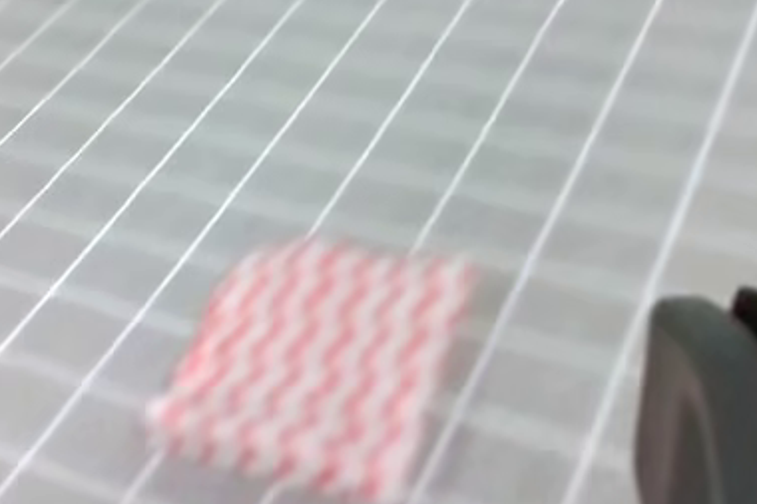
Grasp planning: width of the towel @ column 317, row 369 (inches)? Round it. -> 4 inches
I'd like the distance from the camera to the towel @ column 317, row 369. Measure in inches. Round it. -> 19 inches
